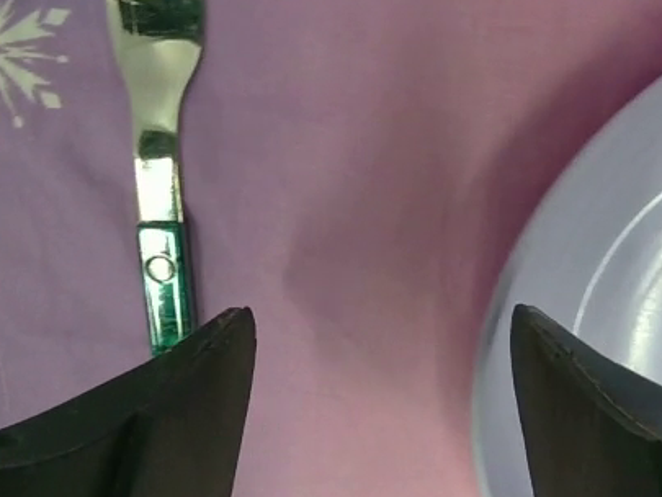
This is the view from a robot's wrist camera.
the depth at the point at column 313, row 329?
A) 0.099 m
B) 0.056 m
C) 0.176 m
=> C)
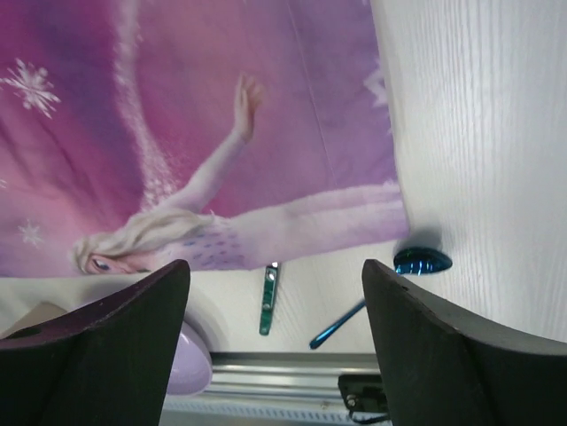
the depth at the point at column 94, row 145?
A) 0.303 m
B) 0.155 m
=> A)
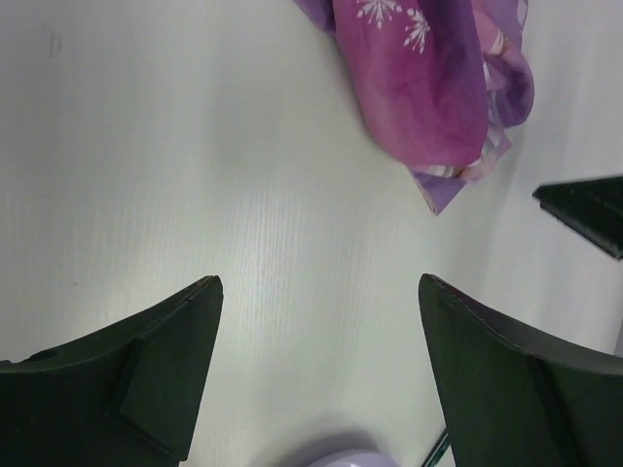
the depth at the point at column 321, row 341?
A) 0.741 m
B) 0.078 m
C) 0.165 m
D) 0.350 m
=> D)
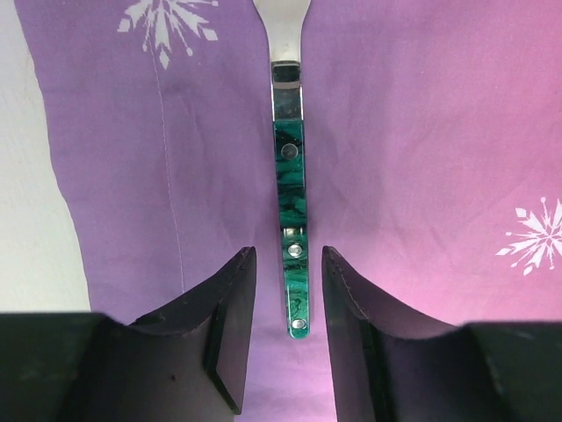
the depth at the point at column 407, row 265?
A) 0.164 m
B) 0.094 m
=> A)
